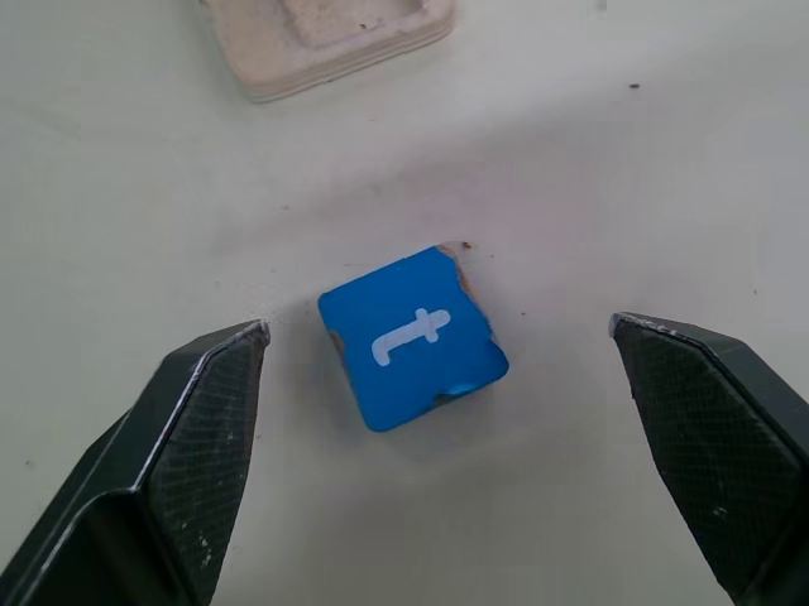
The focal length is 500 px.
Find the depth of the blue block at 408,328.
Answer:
About 11.2 centimetres
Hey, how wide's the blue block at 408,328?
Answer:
About 3.3 centimetres
